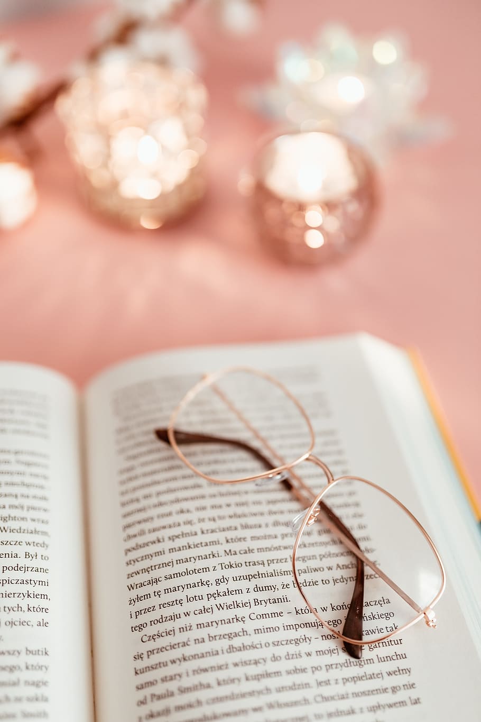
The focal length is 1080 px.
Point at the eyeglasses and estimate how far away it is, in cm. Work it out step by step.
Location: (336, 520)
Endpoints: (198, 382), (429, 627)
Size in the image = √((429 − 198)² + (627 − 382)²) = 337 px
Physical size ≈ 14.1 cm
Distance from the camera = focal length × physical size / size in the image = 1080 × 14.1 / 337 = 45.2 cm
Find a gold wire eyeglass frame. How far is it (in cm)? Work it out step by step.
Location: (304, 498)
Endpoints: (196, 383), (429, 626)
Size in the image = √((429 − 196)² + (626 − 383)²) = 337 px
Physical size ≈ 14.1 cm
Distance from the camera = focal length × physical size / size in the image = 1080 × 14.1 / 337 = 45.2 cm
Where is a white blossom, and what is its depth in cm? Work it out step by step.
Location: (165, 45)
Endpoints: (131, 35), (197, 56)
Size in the image = √((197 − 131)² + (56 − 35)²) = 69 px
Physical size ≈ 3.7 cm
Distance from the camera = focal length × physical size / size in the image = 1080 × 3.7 / 69 = 57.9 cm
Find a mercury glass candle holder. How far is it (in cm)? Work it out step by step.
Location: (136, 140)
Endpoints: (116, 59), (160, 225)
Size in the image = √((160 − 116)² + (225 − 59)²) = 172 px
Physical size ≈ 8.9 cm
Distance from the camera = focal length × physical size / size in the image = 1080 × 8.9 / 172 = 55.9 cm
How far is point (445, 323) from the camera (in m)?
0.55
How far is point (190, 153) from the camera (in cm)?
55.8
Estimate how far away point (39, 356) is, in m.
0.53
